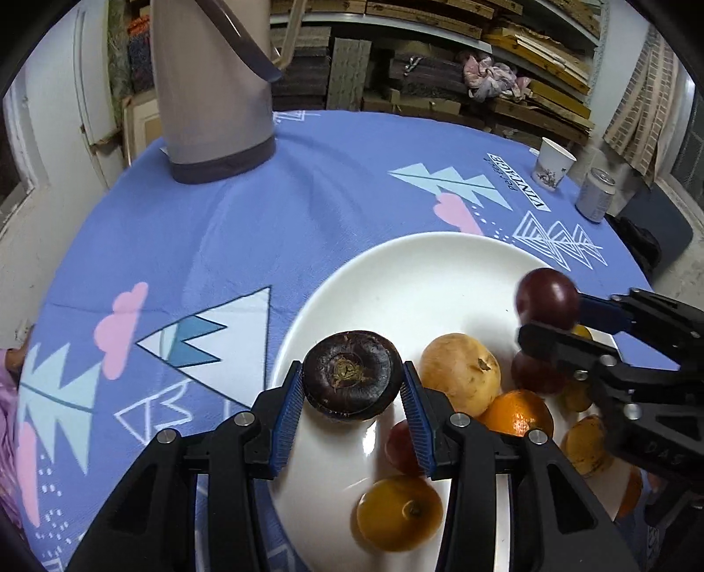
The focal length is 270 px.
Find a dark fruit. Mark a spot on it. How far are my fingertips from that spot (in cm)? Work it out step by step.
Where the fingertips would meet: pixel (352, 370), depth ≈ 13.1 cm
Dark fruit: pixel (353, 372), depth ≈ 10.7 cm
Forward = object depth - fingertip depth = 10.7 - 13.1 = -2.4 cm
Right of the fingertips ≈ 0.0 cm
Down from the fingertips ≈ -0.5 cm
Distance = sqrt(forward^2 + right^2 + down^2) = sqrt((-2.4)^2 + 0.0^2 + (-0.5)^2) = 2.5 cm
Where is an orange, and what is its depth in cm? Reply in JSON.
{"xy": [517, 412], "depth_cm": 10.4}
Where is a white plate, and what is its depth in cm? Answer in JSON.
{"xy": [414, 288], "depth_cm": 17.9}
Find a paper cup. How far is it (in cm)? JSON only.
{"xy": [553, 161], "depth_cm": 32.3}
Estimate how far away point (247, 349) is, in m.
0.161
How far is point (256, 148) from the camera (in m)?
0.285
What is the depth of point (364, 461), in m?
0.120
